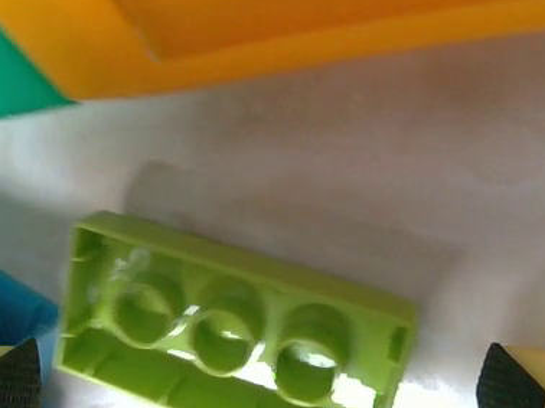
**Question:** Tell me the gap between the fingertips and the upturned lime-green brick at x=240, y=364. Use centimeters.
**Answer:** About 1.1 cm.

